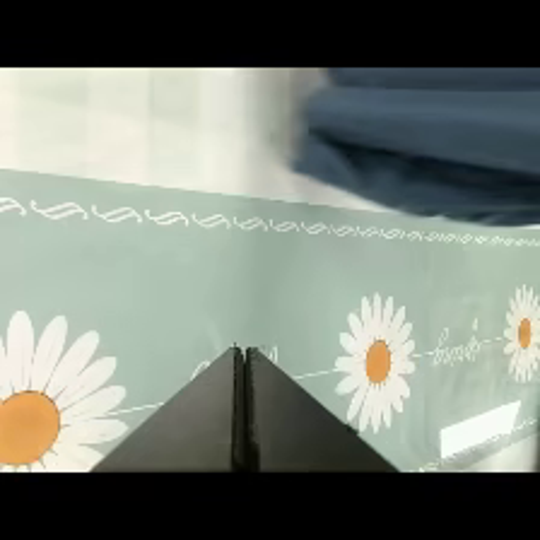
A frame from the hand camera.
[request] How much distance separates the camera from the spot at pixel (480, 452)?
1. 18.2 cm 2. 62.2 cm 3. 33.6 cm 4. 9.8 cm
[reply] 2.
[request] How much distance separates the camera from the spot at pixel (285, 261)?
1. 42.2 cm 2. 20.6 cm
[reply] 1.
[request] How much distance separates the camera from the spot at pixel (112, 362)?
1. 16.3 cm 2. 66.0 cm 3. 32.8 cm
[reply] 3.
[request] How much distance separates the camera from the spot at pixel (439, 365)?
1. 32.7 cm 2. 56.5 cm
[reply] 2.
